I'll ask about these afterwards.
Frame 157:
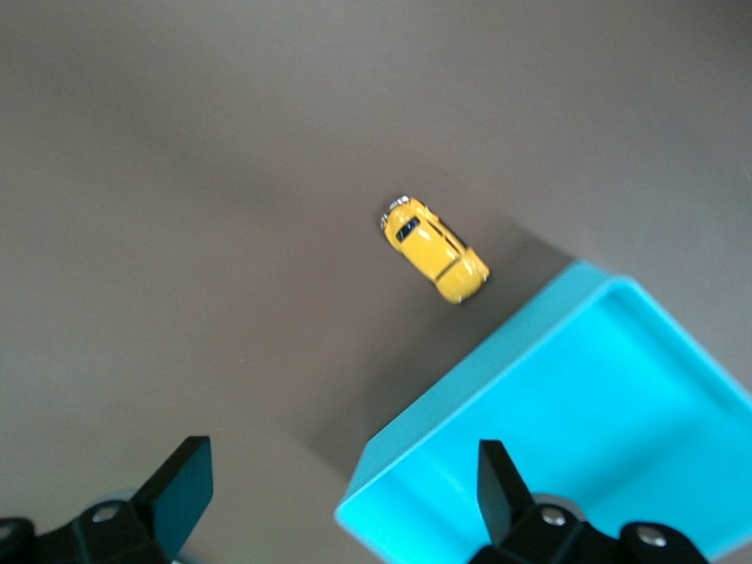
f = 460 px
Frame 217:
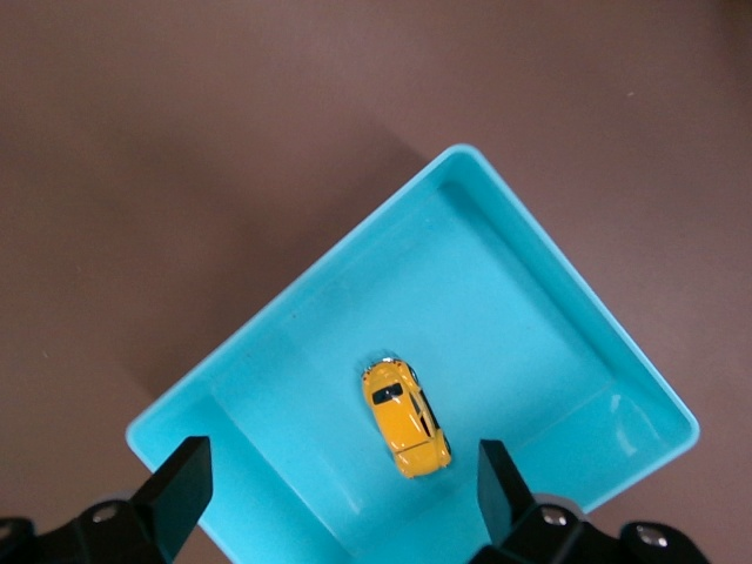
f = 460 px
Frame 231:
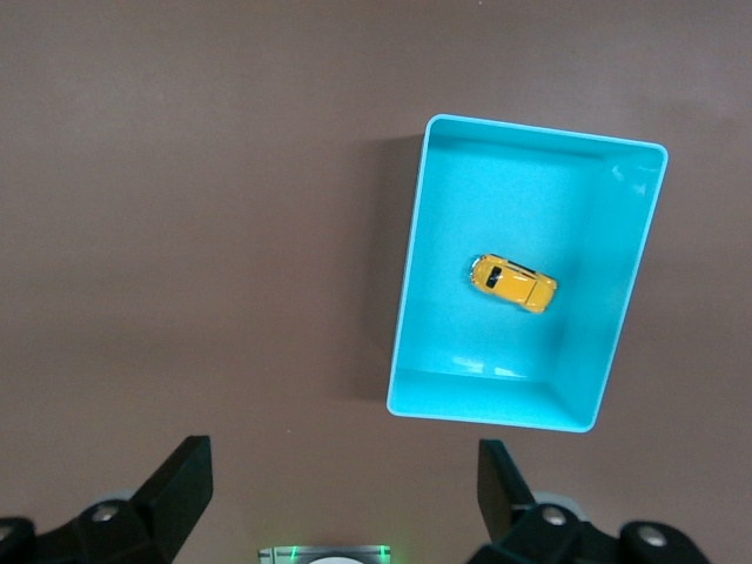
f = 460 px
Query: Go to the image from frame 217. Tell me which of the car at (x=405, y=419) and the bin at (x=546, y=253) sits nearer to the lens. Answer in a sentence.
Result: The bin is the nearer one.
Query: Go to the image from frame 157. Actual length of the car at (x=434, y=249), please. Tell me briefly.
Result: About 0.111 m, I think.
